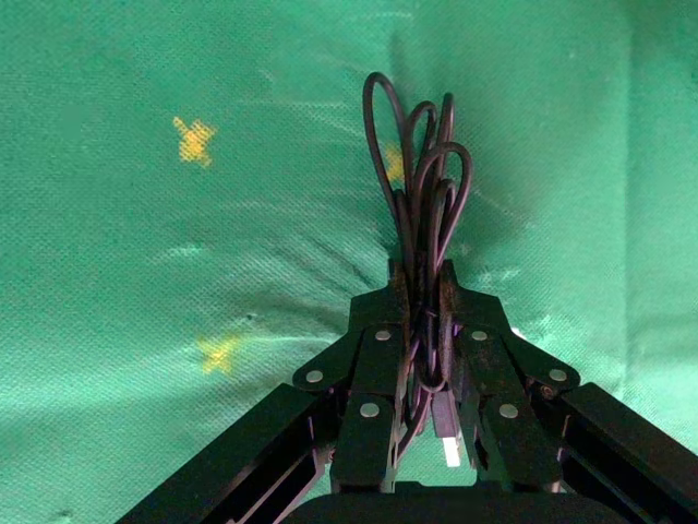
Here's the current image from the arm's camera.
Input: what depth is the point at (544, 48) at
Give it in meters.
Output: approx. 0.166 m
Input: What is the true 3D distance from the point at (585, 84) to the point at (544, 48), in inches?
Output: approx. 0.8 in
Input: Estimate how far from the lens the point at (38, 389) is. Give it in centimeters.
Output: approx. 15.6 cm
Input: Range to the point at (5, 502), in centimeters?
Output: approx. 15.8 cm
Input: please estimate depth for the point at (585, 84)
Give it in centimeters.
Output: approx. 16.9 cm
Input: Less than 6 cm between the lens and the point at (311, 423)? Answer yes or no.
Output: no
